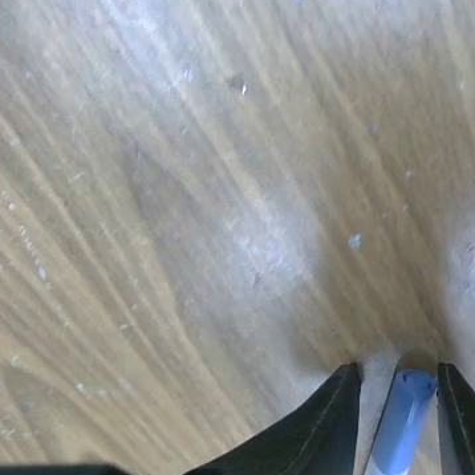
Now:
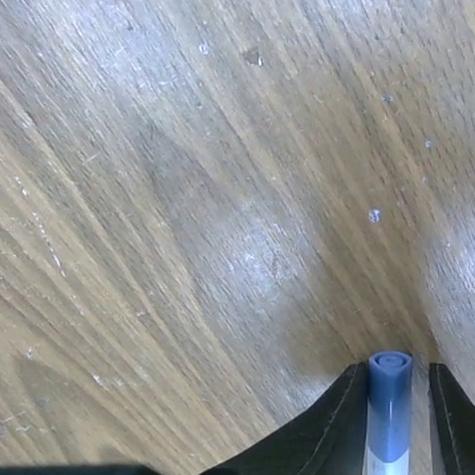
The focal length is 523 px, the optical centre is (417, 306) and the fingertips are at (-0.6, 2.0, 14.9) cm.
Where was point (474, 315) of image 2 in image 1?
[451, 341]
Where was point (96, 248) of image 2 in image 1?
[81, 263]
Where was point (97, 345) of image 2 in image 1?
[81, 355]
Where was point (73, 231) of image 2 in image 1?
[59, 246]
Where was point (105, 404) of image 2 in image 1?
[88, 412]
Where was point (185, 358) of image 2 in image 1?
[166, 371]
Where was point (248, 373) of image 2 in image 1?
[228, 388]
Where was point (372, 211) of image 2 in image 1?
[353, 236]
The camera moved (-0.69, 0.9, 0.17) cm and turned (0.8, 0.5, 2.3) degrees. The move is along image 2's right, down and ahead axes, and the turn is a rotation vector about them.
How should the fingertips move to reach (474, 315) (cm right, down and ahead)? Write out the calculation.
Match in image 1: (451, 341)
Lens distortion: small
With the camera's turn undone = (451, 341) rotated by (-0.8, -0.5, -2.3) degrees = (448, 347)
Disparity in y = 347 − 315 = 32 px
Pixels from centre = 347 − 306 = 41 px
Depth = (focal length × move down − pixels from centre × move ahead) / disparity = (523 × 0.9 − 41 × 0.17) / 32 = (470.7 − 6.97) / 32 = 463.73 / 32 = 14.5 cm
Right of the camera = (x − centre x) × depth / focal length = (474 − 417) × 14.5 / 523 = 1.6 cm
Down from the camera = (y − centre y) × depth / focal length = (315 − 306) × 14.5 / 523 = 0.2 cm
Offset = (right, down, depth) − fingertips = (1.6, 0.2, 14.5) − (-0.6, 2.0, 14.9) = (2.2, -1.8, -0.4) cm
Between the fingers? maybe
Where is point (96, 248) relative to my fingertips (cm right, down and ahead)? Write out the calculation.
Match in image 1: (81, 263)
Lens distortion: small
With the camera's turn undone = (81, 263) rotated by (-0.8, -0.5, -2.3) degrees = (73, 284)
Disparity in y = 284 − 248 = 36 px
Pixels from centre = 284 − 306 = -22 px
Depth = (focal length × move down − pixels from centre × move ahead) / disparity = (523 × 0.9 − (-22) × 0.17) / 36 = (470.7 − (-3.74)) / 36 = 474.44 / 36 = 13.2 cm
Right of the camera = (x − centre x) × depth / focal length = (96 − 417) × 13.2 / 523 = -8.1 cm
Down from the camera = (y − centre y) × depth / focal length = (248 − 306) × 13.2 / 523 = -1.5 cm
Offset = (right, down, depth) − fingertips = (-8.1, -1.5, 13.2) − (-0.6, 2.0, 14.9) = (-7.5, -3.5, -1.7) cm
Between the fingers? no
